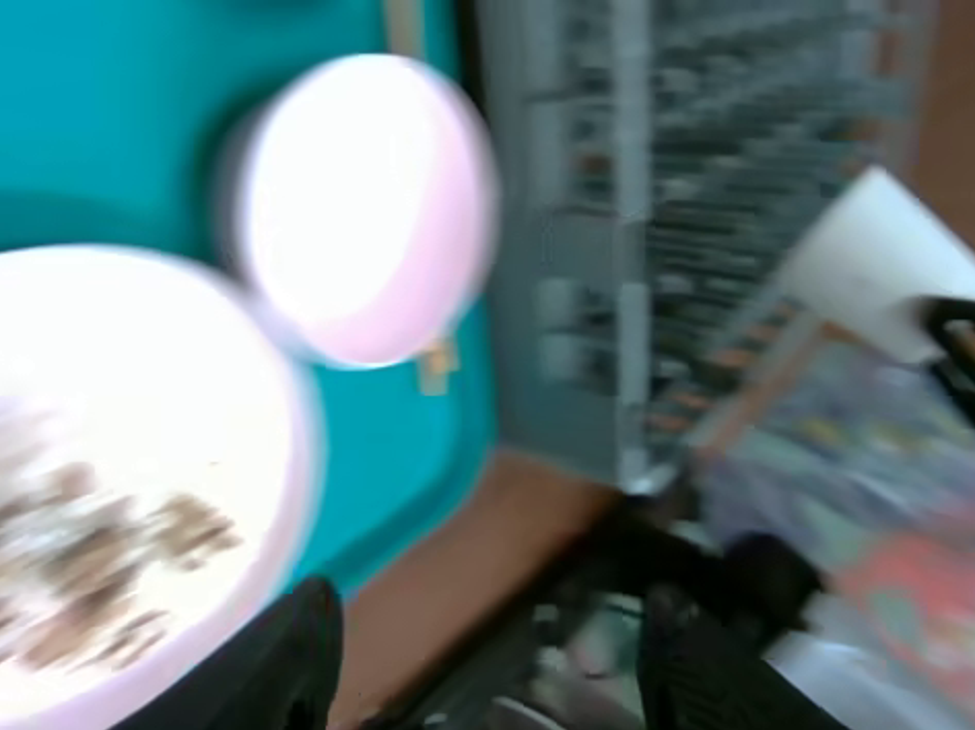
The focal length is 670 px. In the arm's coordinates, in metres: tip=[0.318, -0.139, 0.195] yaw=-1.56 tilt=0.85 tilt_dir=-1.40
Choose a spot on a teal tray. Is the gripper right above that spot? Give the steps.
Teal tray: at (34, 116)
Spot straight below the gripper: (50, 341)
Error right in the picture ≈ 0.011 m (measured in the arm's xy plane; from this camera angle, the point appears left of the landing spot)
Error up in the picture ≈ 0.069 m
Picture right, in the arm's axes = (cos(yaw), sin(yaw)) = (cos(-1.56), sin(-1.56)) = (0.011, -1.000)
Picture up, in the arm's axes = (-sin(yaw), cos(yaw)) = (1.000, 0.011)
Move = error right × picture right + error up × picture up = 0.011 × (0.011, -1.000) + 0.069 × (1.000, 0.011) = (0.069, -0.010) m
New position = tip + move = (0.318, -0.139) + (0.069, -0.010) = (0.387, -0.149) m
Distance to move = √(0.069² + (-0.010)²) = 0.070 m
Lined up (within 0.02 m)? 0.070 ≥ 0.02, so no
